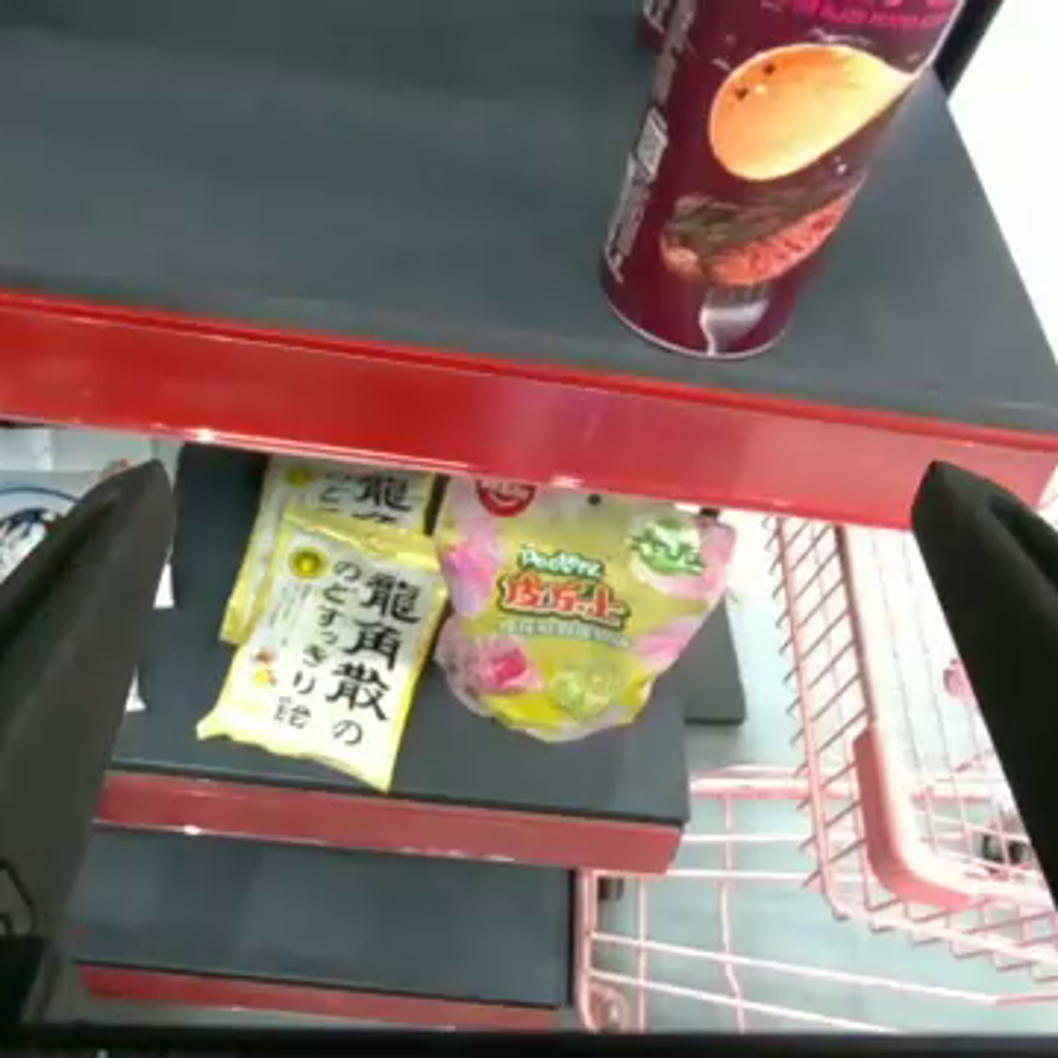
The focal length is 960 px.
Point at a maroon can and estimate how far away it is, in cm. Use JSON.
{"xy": [783, 72], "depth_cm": 23.4}
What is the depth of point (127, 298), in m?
0.294
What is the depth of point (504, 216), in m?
0.338
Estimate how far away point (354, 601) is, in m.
0.690
